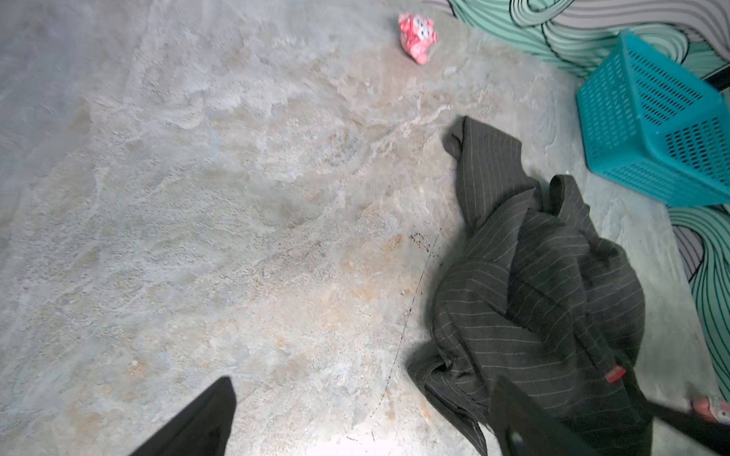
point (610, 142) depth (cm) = 49
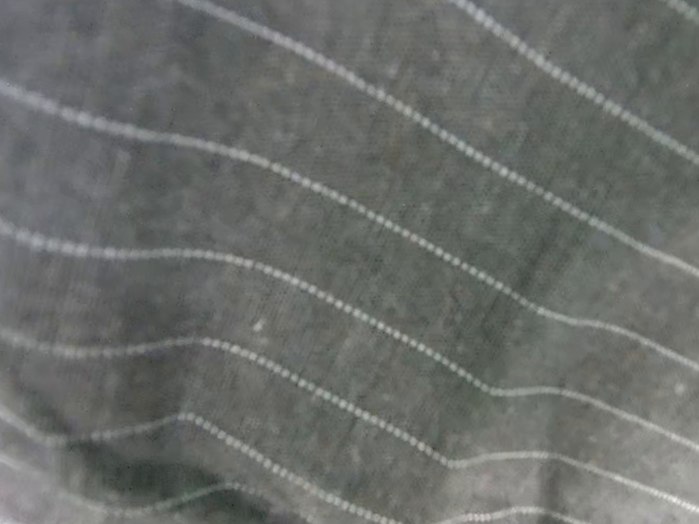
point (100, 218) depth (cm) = 7
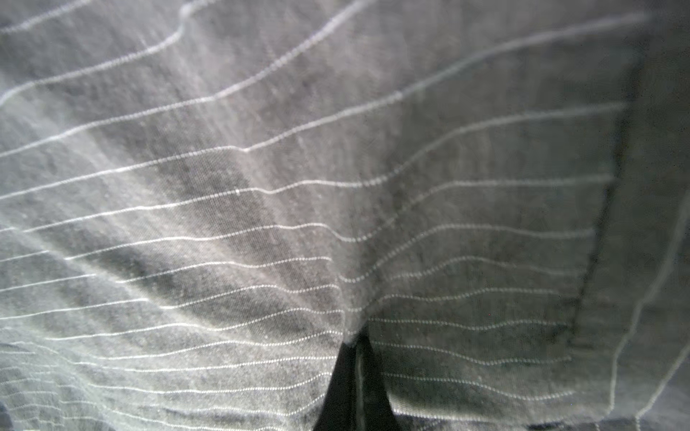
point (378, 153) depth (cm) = 6
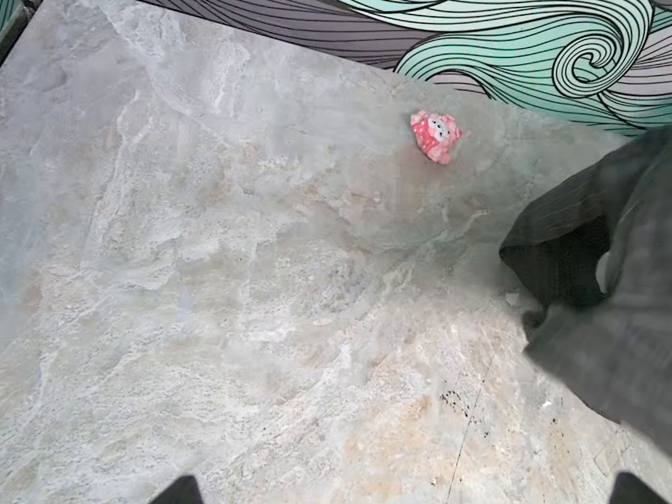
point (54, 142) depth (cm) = 45
